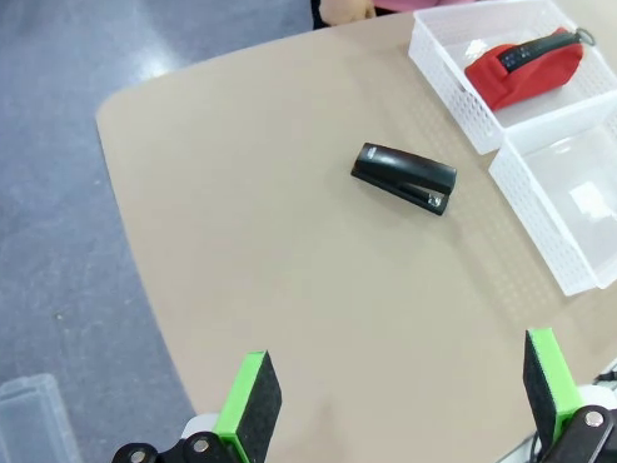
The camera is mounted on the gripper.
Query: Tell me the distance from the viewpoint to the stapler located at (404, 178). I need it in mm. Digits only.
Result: 500
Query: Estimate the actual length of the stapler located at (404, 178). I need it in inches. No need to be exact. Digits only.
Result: 4
